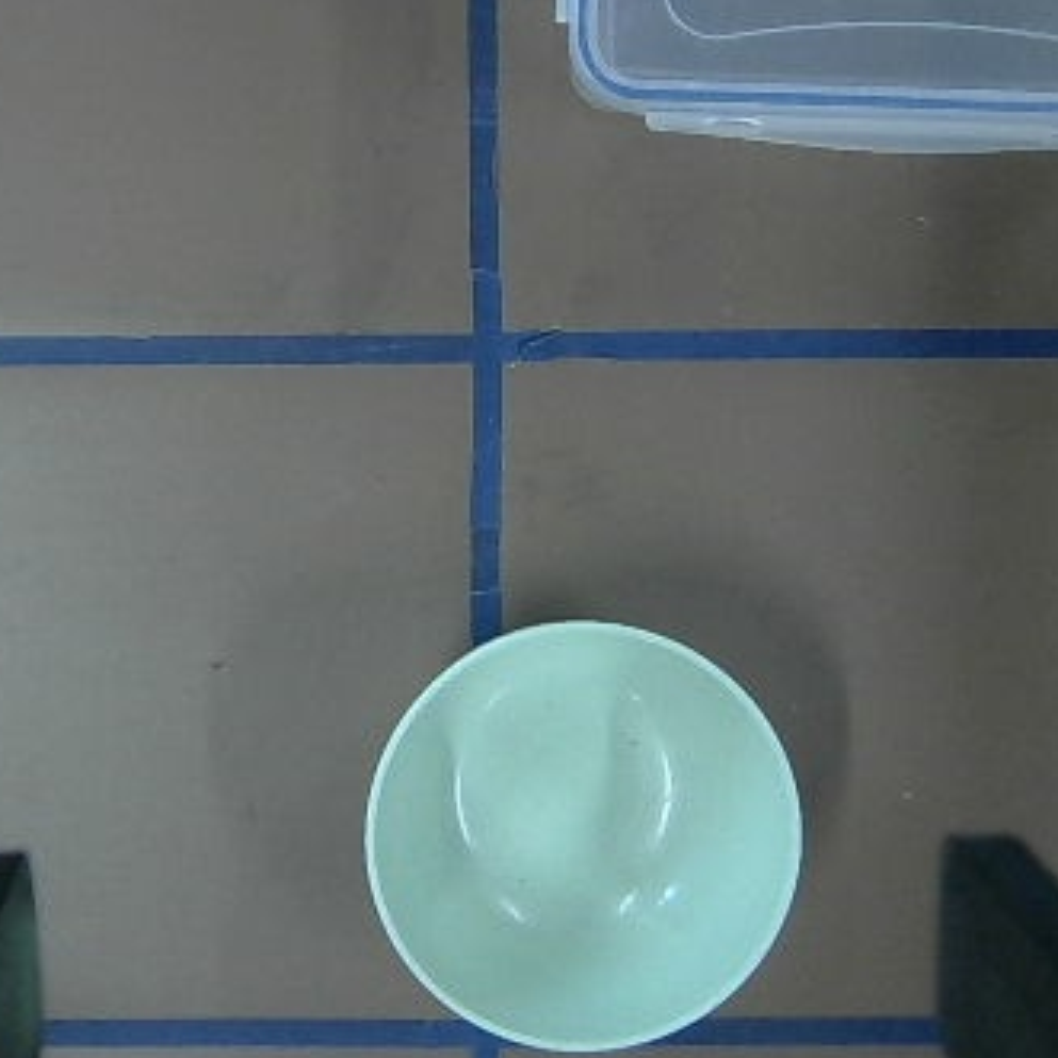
**Question:** Could you tell me the width of the green bowl? A rough figure will do.
**Answer:** In reality, the green bowl is 13cm wide.

**Question:** Where along the depth axis is the green bowl, counting from the camera? A rough figure will do.
**Answer:** From the lens, the green bowl is about 50cm away.

